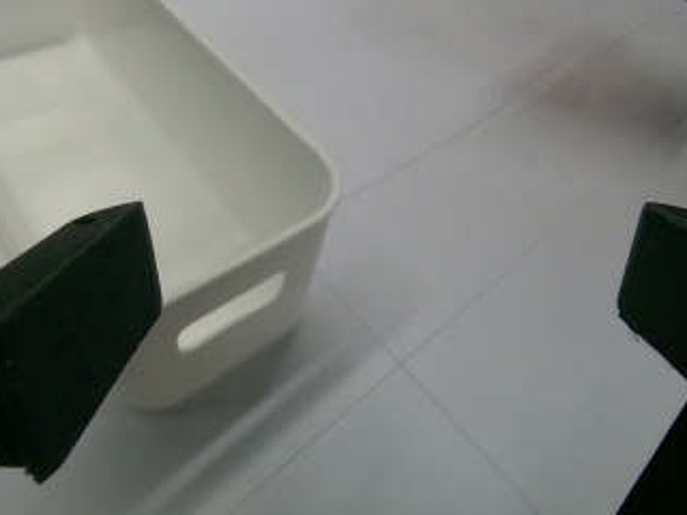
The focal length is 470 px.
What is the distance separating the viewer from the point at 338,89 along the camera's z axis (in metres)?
0.33

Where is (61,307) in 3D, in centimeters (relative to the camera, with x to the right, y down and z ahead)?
(-3.9, 0.7, 6.5)

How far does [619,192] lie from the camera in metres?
0.31

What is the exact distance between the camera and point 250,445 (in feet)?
0.63

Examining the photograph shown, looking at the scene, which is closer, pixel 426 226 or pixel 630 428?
pixel 630 428

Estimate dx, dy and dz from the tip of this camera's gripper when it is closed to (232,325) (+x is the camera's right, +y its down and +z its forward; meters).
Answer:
(-0.047, 0.028, 0.058)

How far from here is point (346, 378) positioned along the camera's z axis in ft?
0.70

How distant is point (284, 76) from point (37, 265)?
0.29m

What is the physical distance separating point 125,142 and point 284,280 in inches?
6.52

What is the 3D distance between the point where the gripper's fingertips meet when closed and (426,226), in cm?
16.8

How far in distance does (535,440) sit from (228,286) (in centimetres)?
16.0

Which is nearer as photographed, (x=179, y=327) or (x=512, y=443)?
(x=179, y=327)

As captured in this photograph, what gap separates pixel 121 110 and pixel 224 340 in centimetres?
18.6

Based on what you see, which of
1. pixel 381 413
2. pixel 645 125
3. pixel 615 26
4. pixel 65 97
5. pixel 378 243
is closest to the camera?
pixel 381 413

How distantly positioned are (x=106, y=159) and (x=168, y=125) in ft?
0.13

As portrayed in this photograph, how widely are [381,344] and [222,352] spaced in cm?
7.9

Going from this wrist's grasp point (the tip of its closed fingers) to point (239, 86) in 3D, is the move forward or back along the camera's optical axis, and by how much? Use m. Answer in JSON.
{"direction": "forward", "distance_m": 0.069}

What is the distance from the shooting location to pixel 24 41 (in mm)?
299

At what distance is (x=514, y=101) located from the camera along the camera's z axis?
35.0 centimetres

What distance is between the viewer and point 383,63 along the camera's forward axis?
13.91 inches

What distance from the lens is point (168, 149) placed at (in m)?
0.27

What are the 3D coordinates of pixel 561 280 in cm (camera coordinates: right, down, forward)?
(12.5, 1.3, 26.3)

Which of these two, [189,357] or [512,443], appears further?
[512,443]

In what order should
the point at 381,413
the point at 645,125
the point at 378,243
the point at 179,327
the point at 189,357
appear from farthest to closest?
the point at 645,125 > the point at 378,243 > the point at 381,413 > the point at 189,357 > the point at 179,327

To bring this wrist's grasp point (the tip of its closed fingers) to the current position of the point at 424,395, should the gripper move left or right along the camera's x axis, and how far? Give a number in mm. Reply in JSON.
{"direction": "right", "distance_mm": 29}

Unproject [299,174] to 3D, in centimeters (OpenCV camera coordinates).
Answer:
(-1.6, -3.1, 17.4)

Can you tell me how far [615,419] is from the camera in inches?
8.67
